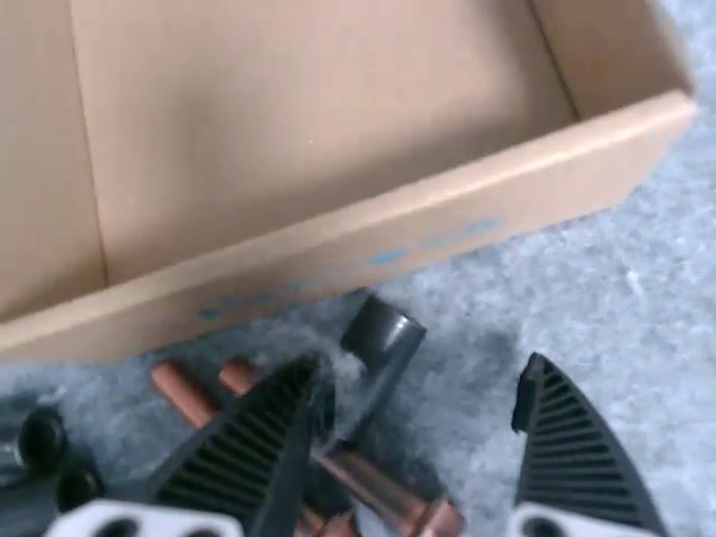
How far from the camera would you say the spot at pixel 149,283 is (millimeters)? around 100 mm
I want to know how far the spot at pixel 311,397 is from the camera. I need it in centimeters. around 11.1 cm
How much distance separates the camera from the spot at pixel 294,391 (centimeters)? around 11.1 cm
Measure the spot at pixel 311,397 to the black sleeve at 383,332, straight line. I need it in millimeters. around 26 mm
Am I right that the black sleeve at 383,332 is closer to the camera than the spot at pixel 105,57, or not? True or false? true
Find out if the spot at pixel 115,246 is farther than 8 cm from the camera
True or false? true
